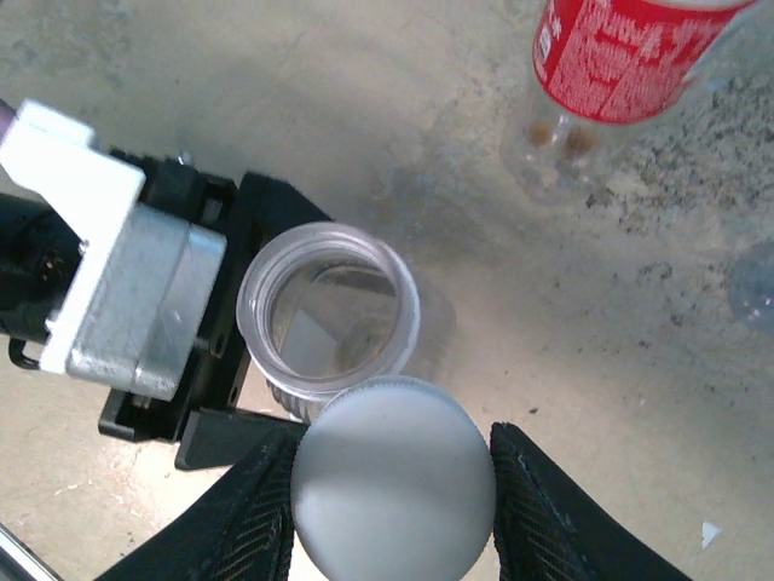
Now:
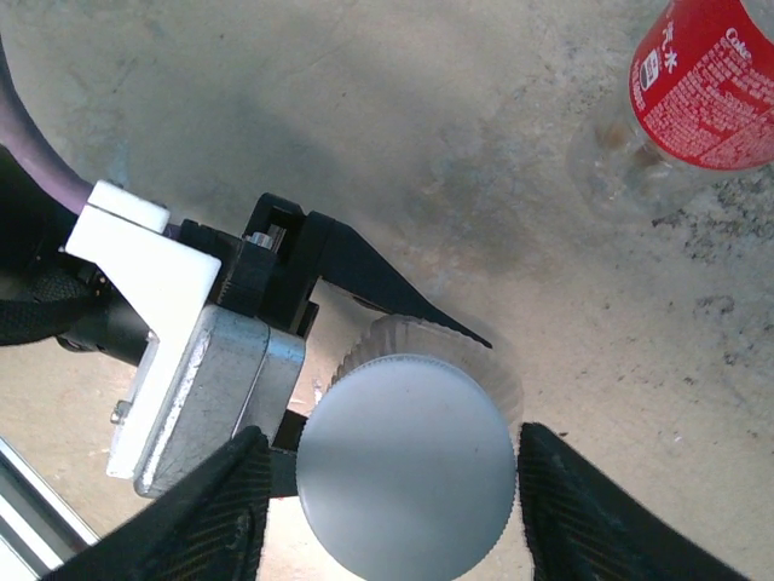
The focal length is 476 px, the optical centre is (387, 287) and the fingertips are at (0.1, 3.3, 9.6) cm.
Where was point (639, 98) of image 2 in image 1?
[541, 71]
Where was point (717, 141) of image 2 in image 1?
[608, 92]
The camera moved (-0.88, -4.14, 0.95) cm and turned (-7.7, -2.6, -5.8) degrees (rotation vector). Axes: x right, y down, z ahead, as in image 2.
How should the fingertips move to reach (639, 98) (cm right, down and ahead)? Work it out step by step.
Match in image 1: (541, 71)
Lens distortion: small
Corrected for the turn = (541, 71) rotated by (7.7, 2.6, 5.8) degrees = (604, 4)
Parallax in y = 4 - 98 = -94 px
Pixels from centre = 4 - 287 = -283 px
Depth = (focal length × move down - pixels from centre × move ahead) / parallax = (476 × (-4.14) - (-283) × 0.95) / (-94) = (-1970.64 - (-268.85)) / (-94) = -1701.79 / (-94) = 18.1 cm
Right of the camera ≈ 9.7 cm
Down from the camera ≈ -7.3 cm
From the fingertips = (right, down, depth) - fingertips = (9.7, -7.3, 18.1) - (0.1, 3.3, 9.6) = (9.6, -10.6, 8.5) cm
Is that point where the fingertips would close? no
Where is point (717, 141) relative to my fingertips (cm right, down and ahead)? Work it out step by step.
Match in image 1: (608, 92)
Lens distortion: small
Corrected for the turn = (608, 92) rotated by (7.7, 2.6, 5.8) degrees = (674, 34)
Parallax in y = 34 - 141 = -107 px
Pixels from centre = 34 - 287 = -253 px
Depth = (focal length × move down - pixels from centre × move ahead) / parallax = (476 × (-4.14) - (-253) × 0.95) / (-107) = (-1970.64 - (-240.35)) / (-107) = -1730.29 / (-107) = 16.2 cm
Right of the camera ≈ 11.4 cm
Down from the camera ≈ -5.1 cm
From the fingertips = (right, down, depth) - fingertips = (11.4, -5.1, 16.2) - (0.1, 3.3, 9.6) = (11.3, -8.4, 6.6) cm
Is that point where the fingertips would close? no
